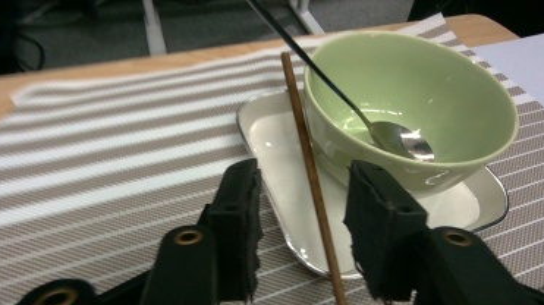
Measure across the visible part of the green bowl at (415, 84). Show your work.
Physical size: about 11.2 cm
Edge pixels: (305, 98), (516, 131)
Size in the image = sqrt((516 - 305)^2 + (131 - 98)^2) = 214 px
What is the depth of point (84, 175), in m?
0.211
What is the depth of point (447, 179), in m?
0.158
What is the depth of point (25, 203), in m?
0.194
